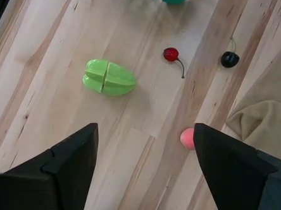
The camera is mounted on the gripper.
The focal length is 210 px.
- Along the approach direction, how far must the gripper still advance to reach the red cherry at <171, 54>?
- 224 mm.
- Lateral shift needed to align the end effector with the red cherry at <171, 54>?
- Right: 51 mm.
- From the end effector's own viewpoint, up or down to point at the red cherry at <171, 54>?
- Up.
